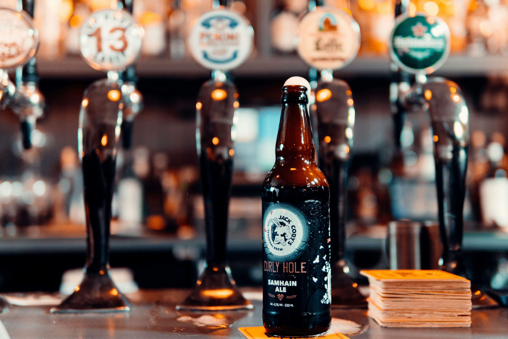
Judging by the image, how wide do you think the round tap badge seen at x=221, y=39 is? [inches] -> roughly 3.2 inches
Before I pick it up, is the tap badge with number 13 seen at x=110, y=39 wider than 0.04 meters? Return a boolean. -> true
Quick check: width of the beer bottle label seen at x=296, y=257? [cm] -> roughly 6.3 centimeters
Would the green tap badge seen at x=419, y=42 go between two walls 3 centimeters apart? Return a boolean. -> false
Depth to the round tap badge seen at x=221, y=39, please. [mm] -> roughly 957 millimeters
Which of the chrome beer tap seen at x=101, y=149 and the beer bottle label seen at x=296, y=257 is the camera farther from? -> the chrome beer tap
